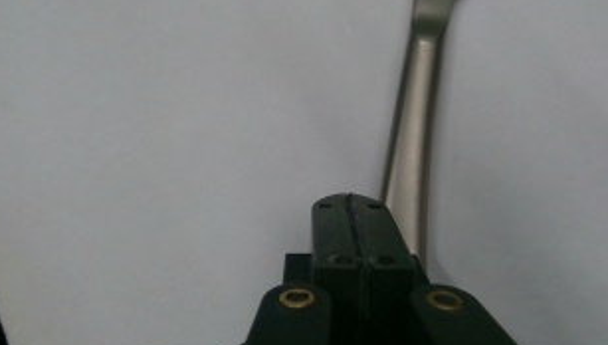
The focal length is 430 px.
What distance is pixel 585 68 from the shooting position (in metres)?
0.127

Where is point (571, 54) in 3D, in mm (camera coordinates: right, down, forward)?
(79, -35, 129)

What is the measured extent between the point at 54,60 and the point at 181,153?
2.37 inches

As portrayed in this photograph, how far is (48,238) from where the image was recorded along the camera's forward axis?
12.3cm

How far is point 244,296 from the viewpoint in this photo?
0.112 meters

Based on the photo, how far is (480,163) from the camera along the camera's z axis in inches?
4.69

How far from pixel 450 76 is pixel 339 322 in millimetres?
88

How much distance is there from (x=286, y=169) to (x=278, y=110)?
0.020 meters

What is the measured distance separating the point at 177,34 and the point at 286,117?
50 mm

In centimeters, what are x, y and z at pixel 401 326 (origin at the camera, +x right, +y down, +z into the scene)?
(1.6, 2.6, 7.1)

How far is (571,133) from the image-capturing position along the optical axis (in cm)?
12.0

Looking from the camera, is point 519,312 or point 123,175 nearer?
point 519,312

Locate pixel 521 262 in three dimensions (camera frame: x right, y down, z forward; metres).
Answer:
(0.056, 0.023, 0.109)

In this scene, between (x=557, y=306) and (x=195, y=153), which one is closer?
(x=557, y=306)

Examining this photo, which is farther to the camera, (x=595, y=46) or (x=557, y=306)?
(x=595, y=46)

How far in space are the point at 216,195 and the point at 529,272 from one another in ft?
0.281

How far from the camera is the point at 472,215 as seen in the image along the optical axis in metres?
0.114

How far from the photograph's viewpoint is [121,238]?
121 mm

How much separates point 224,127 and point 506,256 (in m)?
0.086

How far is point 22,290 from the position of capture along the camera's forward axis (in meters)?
0.118

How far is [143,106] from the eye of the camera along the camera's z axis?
0.136 m
